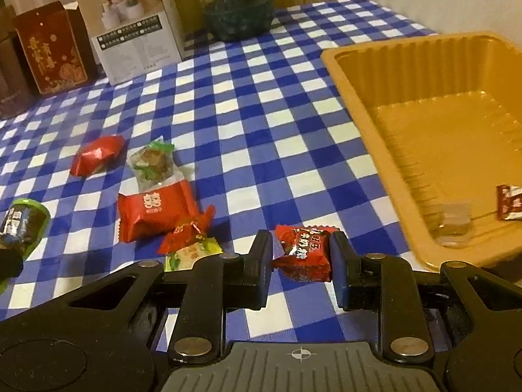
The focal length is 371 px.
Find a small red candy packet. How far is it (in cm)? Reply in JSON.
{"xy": [304, 249], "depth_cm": 13.2}
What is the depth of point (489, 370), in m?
0.047
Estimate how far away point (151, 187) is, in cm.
30.6
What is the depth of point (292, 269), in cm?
13.0
